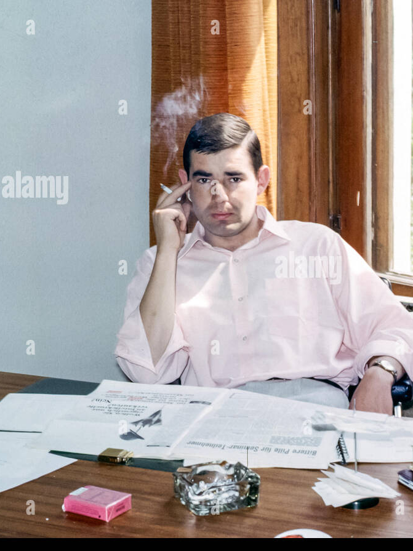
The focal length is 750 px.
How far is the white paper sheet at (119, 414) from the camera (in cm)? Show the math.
Edges: (36, 444), (225, 391)
True span: about 37.3 cm
Span in the image = sqrt((225 - 36)^2 + (444 - 391)^2) = 196 px
Distance = focal length * true span / span in the image = 750 * 37.3 / 196 = 142.7 cm
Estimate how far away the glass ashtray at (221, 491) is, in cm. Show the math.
Edges: (174, 491), (260, 485)
True span: about 13.0 cm
Span in the image = sqrt((260 - 174)^2 + (491 - 485)^2) = 86 px
Distance = focal length * true span / span in the image = 750 * 13.0 / 86 = 113.4 cm
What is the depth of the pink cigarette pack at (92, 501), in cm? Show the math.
Edges: (65, 496), (128, 510)
True span: about 9.7 cm
Span in the image = sqrt((128 - 65)^2 + (510 - 496)^2) = 65 px
Distance = focal length * true span / span in the image = 750 * 9.7 / 65 = 111.9 cm
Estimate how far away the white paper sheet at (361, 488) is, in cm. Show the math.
Edges: (323, 471), (399, 496)
True span: about 12.4 cm
Span in the image = sqrt((399 - 323)^2 + (496 - 471)^2) = 80 px
Distance = focal length * true span / span in the image = 750 * 12.4 / 80 = 116.2 cm
